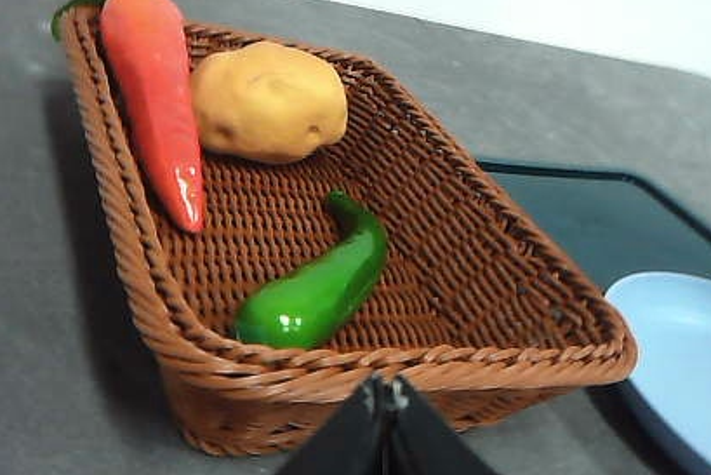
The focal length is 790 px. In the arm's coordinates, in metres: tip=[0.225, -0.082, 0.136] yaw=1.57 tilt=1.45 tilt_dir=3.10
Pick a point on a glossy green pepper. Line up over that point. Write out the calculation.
Glossy green pepper: pixel (318, 291)
Where the gripper would land: below the image
Offset right in the image ~ -0.002 m
Offset up in the image ~ 0.165 m
Image right, in the arm's axes = (cos(yaw), sin(yaw)) = (cos(1.57), sin(1.57)) = (0.001, 1.000)
Image up, in the arm's axes = (-sin(yaw), cos(yaw)) = (-1.000, 0.001)
Move = offset right * image right + offset up * image up = -0.002 * (0.001, 1.000) + 0.165 * (-1.000, 0.001) = (-0.165, -0.002) m
Target = tip + move = (0.225, -0.082) + (-0.165, -0.002) = (0.060, -0.084) m
Distance to move = sqrt((-0.165)**2 + (-0.002)**2) = 0.165 m
Lined up before the move (within 0.02 m)? 0.165 >= 0.02, so no
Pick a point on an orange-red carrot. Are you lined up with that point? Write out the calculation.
Orange-red carrot: pixel (155, 103)
Where the gripper would land: below the image
Offset right in the image ~ -0.094 m
Offset up in the image ~ 0.266 m
Image right, in the arm's axes = (cos(yaw), sin(yaw)) = (cos(1.57), sin(1.57)) = (0.001, 1.000)
Image up, in the arm's axes = (-sin(yaw), cos(yaw)) = (-1.000, 0.001)
Move = offset right * image right + offset up * image up = -0.094 * (0.001, 1.000) + 0.266 * (-1.000, 0.001) = (-0.266, -0.094) m
Target = tip + move = (0.225, -0.082) + (-0.266, -0.094) = (-0.041, -0.176) m
Distance to move = sqrt((-0.266)**2 + (-0.094)**2) = 0.282 m
Lined up (within 0.02 m)? 0.282 >= 0.02, so no
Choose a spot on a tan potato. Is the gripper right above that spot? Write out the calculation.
Tan potato: pixel (268, 103)
Where the gripper would land: below the image
Offset right in the image ~ -0.045 m
Offset up in the image ~ 0.298 m
Image right, in the arm's axes = (cos(yaw), sin(yaw)) = (cos(1.57), sin(1.57)) = (0.001, 1.000)
Image up, in the arm's axes = (-sin(yaw), cos(yaw)) = (-1.000, 0.001)
Move = offset right * image right + offset up * image up = -0.045 * (0.001, 1.000) + 0.298 * (-1.000, 0.001) = (-0.298, -0.045) m
Target = tip + move = (0.225, -0.082) + (-0.298, -0.045) = (-0.073, -0.127) m
Distance to move = sqrt((-0.298)**2 + (-0.045)**2) = 0.301 m
Lined up (within 0.02 m)? 0.301 >= 0.02, so no
